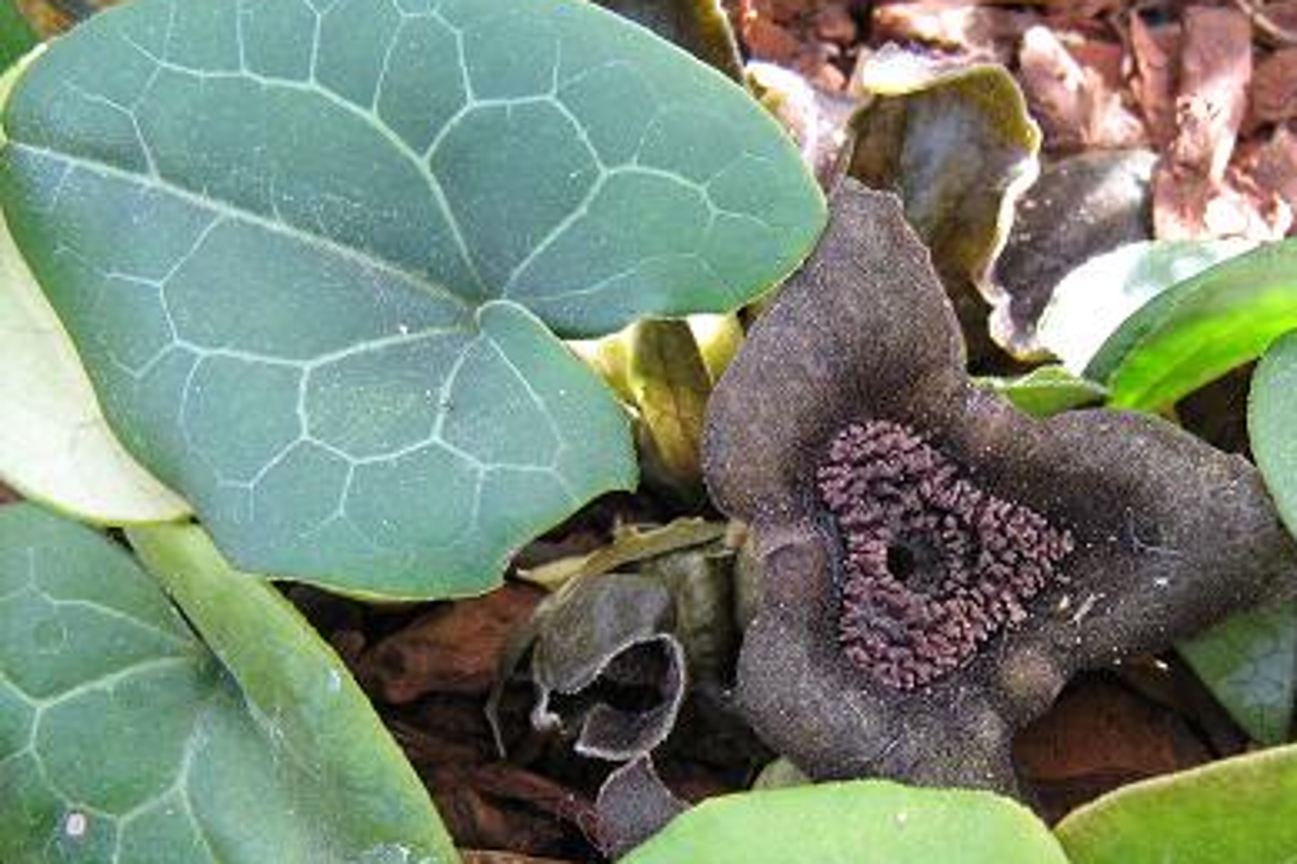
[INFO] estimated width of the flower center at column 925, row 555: 2 cm
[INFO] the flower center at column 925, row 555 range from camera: 26 cm
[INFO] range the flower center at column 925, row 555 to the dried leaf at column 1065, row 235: 5 cm
